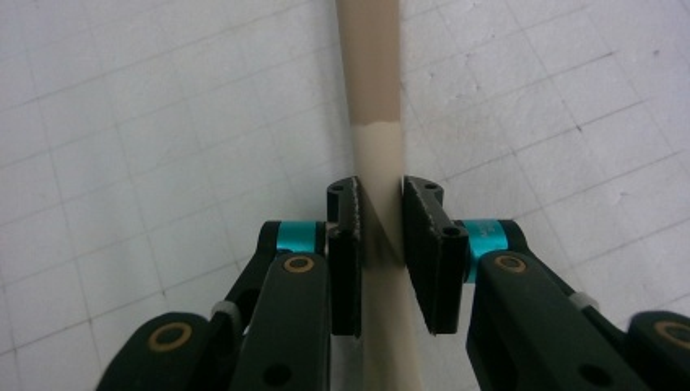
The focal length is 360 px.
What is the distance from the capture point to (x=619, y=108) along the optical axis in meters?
0.116

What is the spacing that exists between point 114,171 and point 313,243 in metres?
0.082

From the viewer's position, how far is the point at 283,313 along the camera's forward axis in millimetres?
54

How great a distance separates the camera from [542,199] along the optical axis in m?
0.111

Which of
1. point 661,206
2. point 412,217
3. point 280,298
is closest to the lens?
point 280,298

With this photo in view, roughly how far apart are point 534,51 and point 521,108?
2.2 cm

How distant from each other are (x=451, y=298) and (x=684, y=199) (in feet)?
0.310

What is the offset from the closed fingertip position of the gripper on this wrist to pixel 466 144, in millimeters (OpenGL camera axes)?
(31, 23, -3)

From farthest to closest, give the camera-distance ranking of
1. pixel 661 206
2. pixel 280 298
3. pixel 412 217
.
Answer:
pixel 661 206 > pixel 412 217 > pixel 280 298

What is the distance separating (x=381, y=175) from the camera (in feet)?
0.313

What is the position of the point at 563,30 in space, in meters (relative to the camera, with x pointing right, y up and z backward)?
(0.077, 0.058, -0.123)

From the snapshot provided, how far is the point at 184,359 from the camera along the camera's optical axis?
4.9 centimetres

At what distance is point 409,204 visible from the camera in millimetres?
89

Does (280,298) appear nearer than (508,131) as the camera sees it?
Yes

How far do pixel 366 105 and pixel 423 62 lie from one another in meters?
0.039

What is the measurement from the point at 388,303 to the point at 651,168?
3.83 inches

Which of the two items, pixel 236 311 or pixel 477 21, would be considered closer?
pixel 236 311

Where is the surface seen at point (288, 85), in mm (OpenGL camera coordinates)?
(-19, 37, -121)

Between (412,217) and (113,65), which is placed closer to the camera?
(412,217)

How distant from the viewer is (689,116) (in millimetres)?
115

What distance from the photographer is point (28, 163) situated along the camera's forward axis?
118 millimetres

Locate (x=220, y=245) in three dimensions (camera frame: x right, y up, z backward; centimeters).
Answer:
(-3.9, -1.6, -11.1)

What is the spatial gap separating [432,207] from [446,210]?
3.6 centimetres

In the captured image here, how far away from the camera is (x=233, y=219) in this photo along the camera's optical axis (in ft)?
0.369

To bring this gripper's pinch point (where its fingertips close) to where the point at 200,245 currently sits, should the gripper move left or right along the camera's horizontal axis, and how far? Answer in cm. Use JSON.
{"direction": "left", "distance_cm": 5.4}

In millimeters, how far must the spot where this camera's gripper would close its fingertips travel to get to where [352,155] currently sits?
20

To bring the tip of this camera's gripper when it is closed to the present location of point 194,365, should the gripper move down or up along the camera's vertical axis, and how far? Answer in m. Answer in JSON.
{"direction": "down", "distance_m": 0.017}
